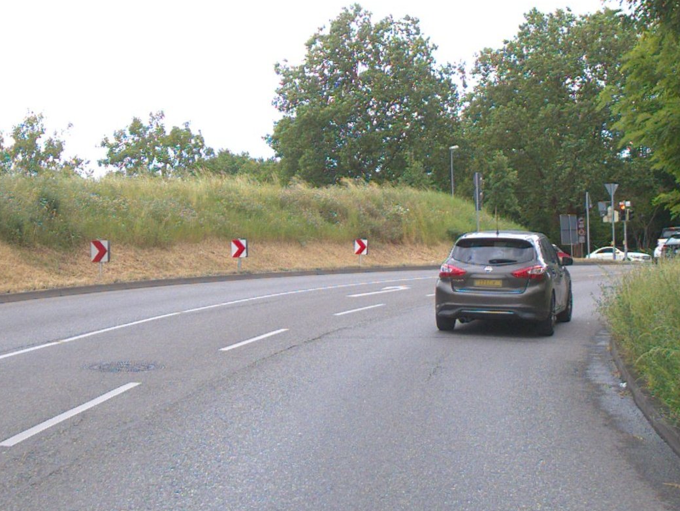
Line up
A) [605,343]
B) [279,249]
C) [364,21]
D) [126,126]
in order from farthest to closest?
[364,21], [126,126], [279,249], [605,343]

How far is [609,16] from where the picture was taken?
9.18 meters

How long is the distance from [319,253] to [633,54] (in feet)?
92.1

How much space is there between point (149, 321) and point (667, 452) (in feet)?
34.7

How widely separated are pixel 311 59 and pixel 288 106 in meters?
4.27

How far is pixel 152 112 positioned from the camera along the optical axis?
6164 cm

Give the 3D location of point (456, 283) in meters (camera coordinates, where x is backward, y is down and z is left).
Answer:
(-15.52, 0.39, -1.71)

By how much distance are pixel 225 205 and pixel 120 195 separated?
16.1 ft

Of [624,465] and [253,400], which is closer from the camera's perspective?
[624,465]

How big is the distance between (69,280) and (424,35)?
175 ft

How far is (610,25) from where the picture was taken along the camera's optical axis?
9.17m

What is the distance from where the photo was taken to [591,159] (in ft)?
256

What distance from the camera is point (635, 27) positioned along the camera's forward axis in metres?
9.19

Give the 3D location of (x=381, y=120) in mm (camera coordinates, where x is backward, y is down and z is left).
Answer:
(-72360, -8798, -2817)

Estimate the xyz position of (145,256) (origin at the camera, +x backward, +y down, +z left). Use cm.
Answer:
(-3071, 1, 568)

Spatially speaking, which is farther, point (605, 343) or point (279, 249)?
point (279, 249)

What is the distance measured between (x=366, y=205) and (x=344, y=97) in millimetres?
28728

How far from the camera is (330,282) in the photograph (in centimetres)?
2874

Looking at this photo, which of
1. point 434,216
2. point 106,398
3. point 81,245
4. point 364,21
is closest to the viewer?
point 106,398

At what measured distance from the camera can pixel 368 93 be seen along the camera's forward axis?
71.5 m

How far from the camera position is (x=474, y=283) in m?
15.4

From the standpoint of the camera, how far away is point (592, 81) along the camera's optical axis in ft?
258

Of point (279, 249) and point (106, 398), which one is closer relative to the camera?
point (106, 398)
